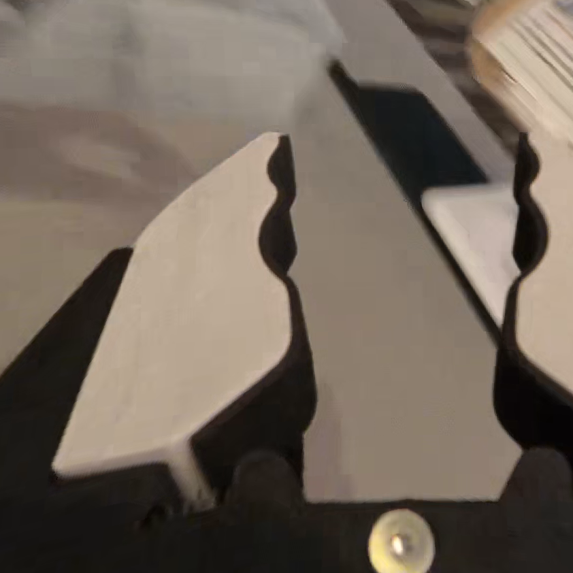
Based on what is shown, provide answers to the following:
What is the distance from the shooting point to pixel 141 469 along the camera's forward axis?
0.072 meters

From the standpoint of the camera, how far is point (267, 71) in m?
0.413

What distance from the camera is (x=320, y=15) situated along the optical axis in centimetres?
41.4

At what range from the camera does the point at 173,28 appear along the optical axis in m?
0.364

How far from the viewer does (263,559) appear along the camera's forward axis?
0.058m

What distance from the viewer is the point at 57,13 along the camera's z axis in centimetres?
34.4

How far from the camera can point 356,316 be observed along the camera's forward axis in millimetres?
375
